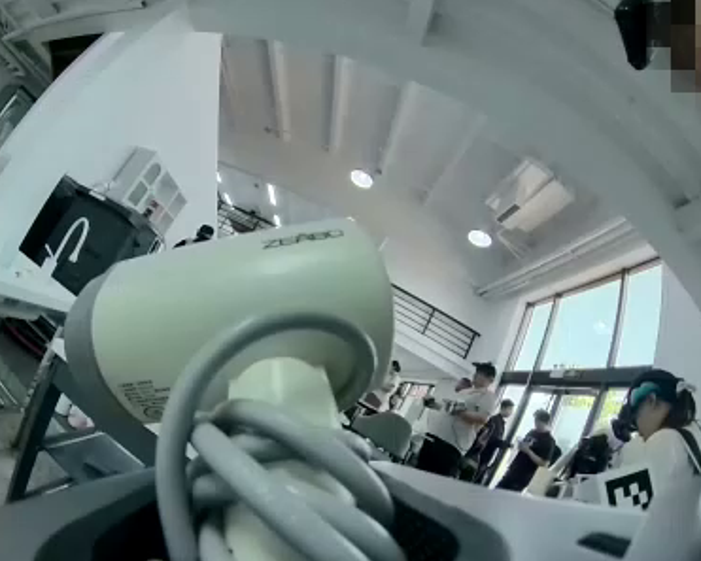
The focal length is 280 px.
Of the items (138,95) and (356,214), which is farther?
(356,214)

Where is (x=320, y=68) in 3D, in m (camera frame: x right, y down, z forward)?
(-0.414, -4.573, 5.585)

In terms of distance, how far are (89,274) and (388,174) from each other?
726.6 centimetres

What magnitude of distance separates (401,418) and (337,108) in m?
6.59

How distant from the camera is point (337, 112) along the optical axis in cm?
637.1

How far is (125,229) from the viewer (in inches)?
50.83

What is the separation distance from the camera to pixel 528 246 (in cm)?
607.3

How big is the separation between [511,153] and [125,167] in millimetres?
6280

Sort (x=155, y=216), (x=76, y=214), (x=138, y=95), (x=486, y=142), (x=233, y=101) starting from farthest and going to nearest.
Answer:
(x=233, y=101) → (x=486, y=142) → (x=155, y=216) → (x=138, y=95) → (x=76, y=214)

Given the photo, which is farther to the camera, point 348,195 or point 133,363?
point 348,195

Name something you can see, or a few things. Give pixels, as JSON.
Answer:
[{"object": "grey cord", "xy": [293, 533]}]

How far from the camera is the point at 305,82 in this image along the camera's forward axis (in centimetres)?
598.0

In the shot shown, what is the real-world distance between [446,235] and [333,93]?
14.356 ft

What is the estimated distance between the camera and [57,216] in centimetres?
113.4

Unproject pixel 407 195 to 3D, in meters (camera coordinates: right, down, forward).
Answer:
(1.523, -2.238, 7.705)

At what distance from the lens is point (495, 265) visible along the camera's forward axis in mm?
7583

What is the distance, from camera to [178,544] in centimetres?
5.2

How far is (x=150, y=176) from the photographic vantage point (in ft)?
8.00
